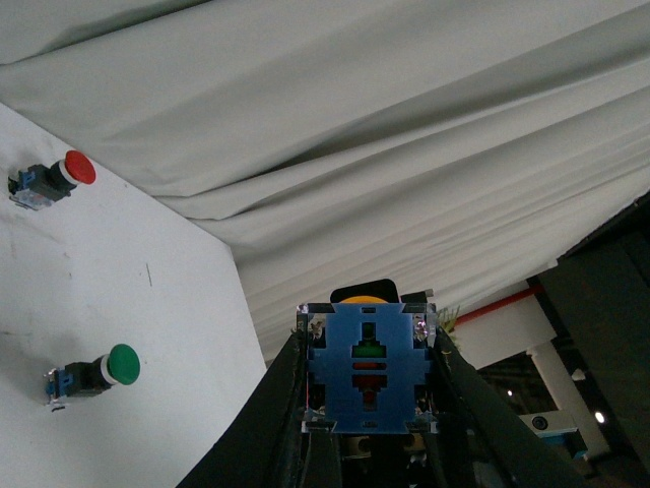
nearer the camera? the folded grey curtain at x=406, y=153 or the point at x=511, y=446 The point at x=511, y=446.
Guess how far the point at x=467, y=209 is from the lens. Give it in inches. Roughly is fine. Around 40 in.
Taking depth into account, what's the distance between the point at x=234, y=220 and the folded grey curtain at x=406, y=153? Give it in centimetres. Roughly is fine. Around 36 cm.
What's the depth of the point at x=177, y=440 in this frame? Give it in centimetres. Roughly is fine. Around 50 cm.
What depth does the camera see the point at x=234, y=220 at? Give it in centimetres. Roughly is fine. Around 81 cm.
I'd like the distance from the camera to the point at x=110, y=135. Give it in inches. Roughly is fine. Around 21 in.
